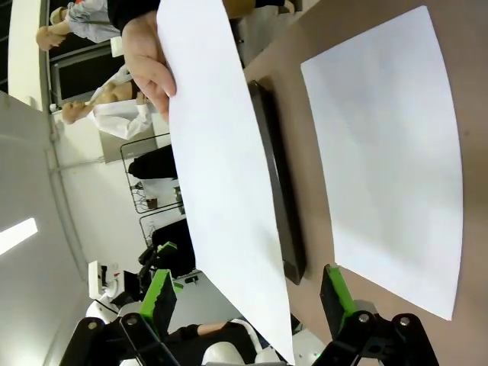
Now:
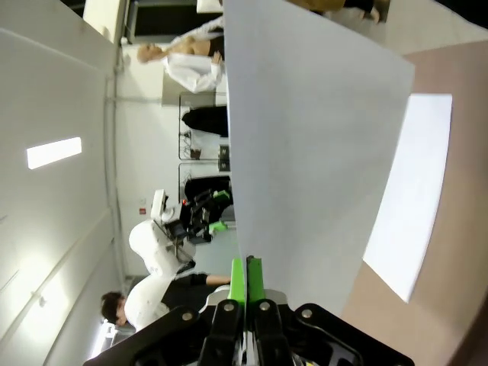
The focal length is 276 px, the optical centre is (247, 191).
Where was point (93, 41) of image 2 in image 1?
[22, 114]
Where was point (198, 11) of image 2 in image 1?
[114, 55]
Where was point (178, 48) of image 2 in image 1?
[101, 98]
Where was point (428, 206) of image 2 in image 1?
[448, 177]
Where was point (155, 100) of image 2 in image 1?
[98, 159]
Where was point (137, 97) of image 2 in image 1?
[79, 161]
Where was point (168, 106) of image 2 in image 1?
[112, 162]
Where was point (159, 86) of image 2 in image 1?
[98, 144]
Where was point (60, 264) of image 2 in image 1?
[51, 352]
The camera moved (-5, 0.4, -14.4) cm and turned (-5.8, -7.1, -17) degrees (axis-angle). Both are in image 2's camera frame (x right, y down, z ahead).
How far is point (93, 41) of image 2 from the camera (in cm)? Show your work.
In image 1: (22, 114)
Lens distortion: too large to triangulate
Depth: about 294.6 cm
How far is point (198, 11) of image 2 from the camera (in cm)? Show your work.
In image 1: (114, 55)
Lens distortion: too large to triangulate
Depth: about 242.9 cm
